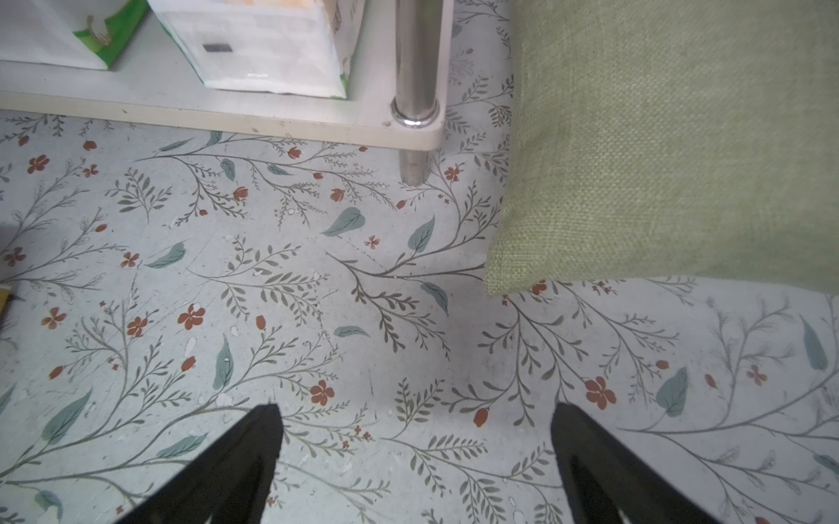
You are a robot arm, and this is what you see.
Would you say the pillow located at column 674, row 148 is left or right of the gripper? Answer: Right.
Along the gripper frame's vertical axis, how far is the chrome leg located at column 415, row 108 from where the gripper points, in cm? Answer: Up 8.4 centimeters.
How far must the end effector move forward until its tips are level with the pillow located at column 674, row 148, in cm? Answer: 7.3 centimeters.
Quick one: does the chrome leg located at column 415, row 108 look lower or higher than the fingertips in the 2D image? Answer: Higher.
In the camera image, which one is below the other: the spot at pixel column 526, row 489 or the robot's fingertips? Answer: The spot at pixel column 526, row 489.
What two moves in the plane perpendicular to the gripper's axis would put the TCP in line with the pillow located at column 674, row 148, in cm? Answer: Right 11.2 centimeters, then up 7.0 centimeters.
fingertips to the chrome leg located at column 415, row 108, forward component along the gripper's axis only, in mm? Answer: 133 millimeters.
